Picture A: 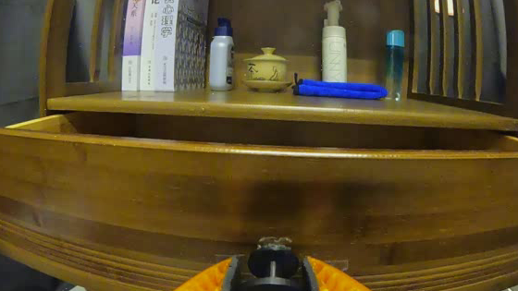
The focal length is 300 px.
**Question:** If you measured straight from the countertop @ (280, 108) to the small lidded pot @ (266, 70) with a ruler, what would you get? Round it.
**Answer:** 23 centimetres

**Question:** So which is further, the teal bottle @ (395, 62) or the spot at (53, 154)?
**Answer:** The teal bottle @ (395, 62)

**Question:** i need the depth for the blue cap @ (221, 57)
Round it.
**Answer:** 47 centimetres

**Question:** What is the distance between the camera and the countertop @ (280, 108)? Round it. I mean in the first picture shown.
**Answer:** 27 centimetres

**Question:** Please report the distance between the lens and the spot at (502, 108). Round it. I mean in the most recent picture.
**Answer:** 27 centimetres

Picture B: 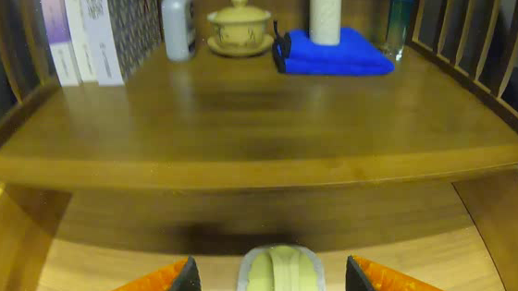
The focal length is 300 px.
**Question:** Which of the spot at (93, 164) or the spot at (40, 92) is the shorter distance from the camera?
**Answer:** The spot at (93, 164)

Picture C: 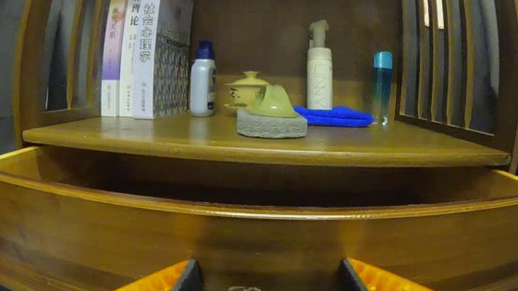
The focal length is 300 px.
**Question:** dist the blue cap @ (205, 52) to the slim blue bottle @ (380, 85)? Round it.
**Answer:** 30 centimetres

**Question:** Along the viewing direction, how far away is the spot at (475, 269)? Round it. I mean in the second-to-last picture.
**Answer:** 23 centimetres

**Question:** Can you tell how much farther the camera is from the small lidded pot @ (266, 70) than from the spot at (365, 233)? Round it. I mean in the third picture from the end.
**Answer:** 32 centimetres

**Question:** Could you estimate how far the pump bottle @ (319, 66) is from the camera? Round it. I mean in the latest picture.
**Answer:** 49 centimetres

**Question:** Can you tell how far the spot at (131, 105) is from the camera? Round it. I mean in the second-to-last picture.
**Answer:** 28 centimetres

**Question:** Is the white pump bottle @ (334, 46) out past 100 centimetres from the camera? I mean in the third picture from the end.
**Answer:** No

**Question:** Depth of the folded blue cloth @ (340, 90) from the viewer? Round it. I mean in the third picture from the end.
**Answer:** 43 centimetres

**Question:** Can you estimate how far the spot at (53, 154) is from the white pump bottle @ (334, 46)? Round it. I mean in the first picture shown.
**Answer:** 47 centimetres

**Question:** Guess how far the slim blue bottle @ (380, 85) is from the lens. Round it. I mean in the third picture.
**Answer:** 48 centimetres

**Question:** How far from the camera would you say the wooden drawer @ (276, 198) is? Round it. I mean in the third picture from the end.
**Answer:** 15 centimetres

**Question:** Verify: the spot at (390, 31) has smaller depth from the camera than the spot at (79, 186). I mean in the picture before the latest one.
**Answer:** No

